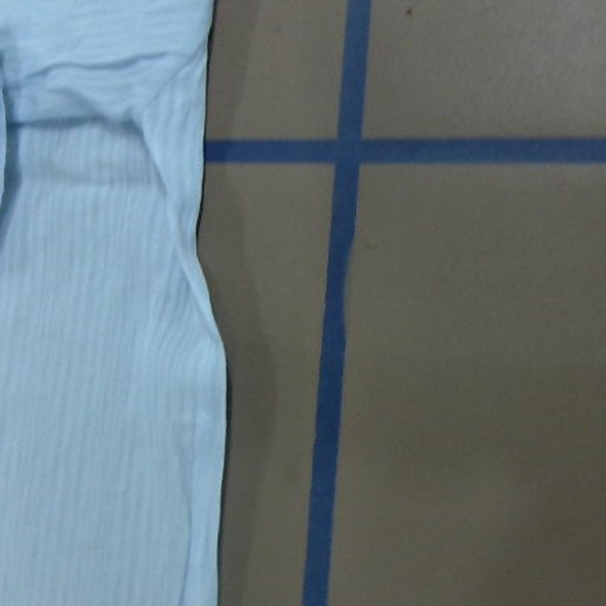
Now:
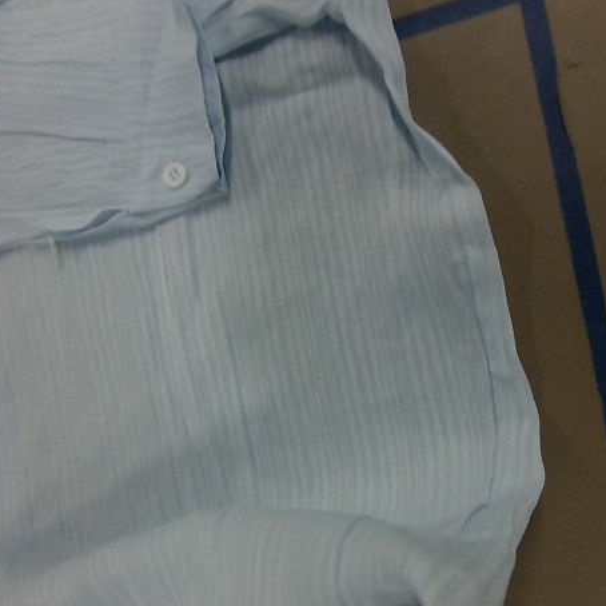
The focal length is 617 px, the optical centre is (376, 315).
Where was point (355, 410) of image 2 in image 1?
[49, 541]
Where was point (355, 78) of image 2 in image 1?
[152, 188]
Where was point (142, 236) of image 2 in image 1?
out of view
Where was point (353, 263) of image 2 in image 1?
[92, 382]
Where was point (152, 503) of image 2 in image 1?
out of view
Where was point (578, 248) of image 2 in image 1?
[317, 443]
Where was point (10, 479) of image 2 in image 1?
out of view
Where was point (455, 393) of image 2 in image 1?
[153, 557]
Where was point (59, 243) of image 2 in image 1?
out of view
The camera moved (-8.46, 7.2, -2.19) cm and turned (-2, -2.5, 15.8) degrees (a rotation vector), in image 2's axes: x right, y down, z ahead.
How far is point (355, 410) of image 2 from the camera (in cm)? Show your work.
In image 1: (49, 541)
Lens distortion: small
Corrected for the turn = (49, 541) rotated by (2, 2.5, -15.8) degrees = (155, 587)
Shift in x = 155 − 355 = -200 px
Pixels from centre = 155 − 376 = -221 px
Depth = (focal length × move right − pixels from centre × move ahead) / shift = (617 × (-8.46) − (-221) × (-2.19)) / (-200) = (-5219.82 − 483.99) / (-200) = -5703.81 / (-200) = 28.5 cm
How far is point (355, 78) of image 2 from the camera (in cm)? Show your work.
In image 1: (152, 188)
Lens distortion: small
Corrected for the turn = (152, 188) rotated by (2, 2.5, -15.8) degrees = (152, 230)
Shift in x = 152 − 355 = -203 px
Pixels from centre = 152 − 376 = -224 px
Depth = (focal length × move right − pixels from centre × move ahead) / shift = (617 × (-8.46) − (-224) × (-2.19)) / (-203) = (-5219.82 − 490.56) / (-203) = -5710.38 / (-203) = 28.1 cm
